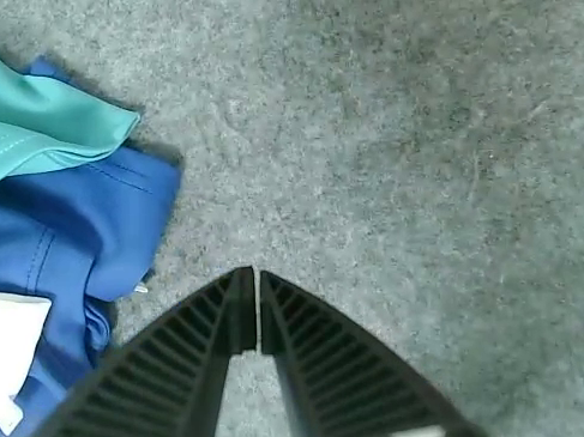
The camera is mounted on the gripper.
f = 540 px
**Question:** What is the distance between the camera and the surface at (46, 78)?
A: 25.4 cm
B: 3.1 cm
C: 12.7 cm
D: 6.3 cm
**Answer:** A

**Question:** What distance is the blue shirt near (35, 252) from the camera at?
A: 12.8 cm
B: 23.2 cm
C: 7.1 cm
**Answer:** B

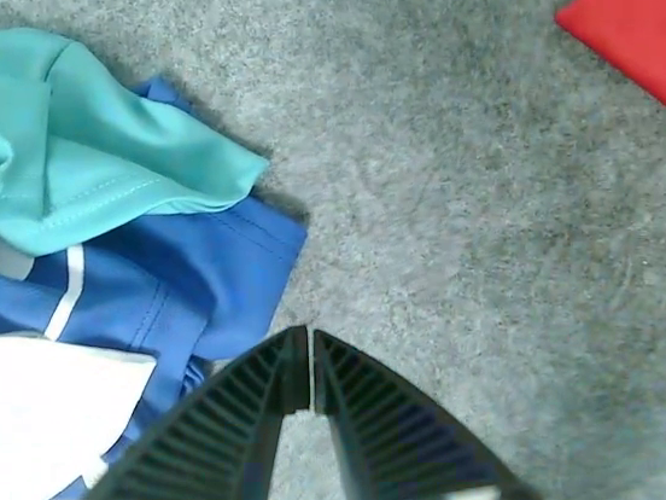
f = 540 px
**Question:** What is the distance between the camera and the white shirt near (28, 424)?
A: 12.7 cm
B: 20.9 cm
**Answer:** B

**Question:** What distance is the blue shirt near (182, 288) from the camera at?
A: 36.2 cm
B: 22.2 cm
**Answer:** B

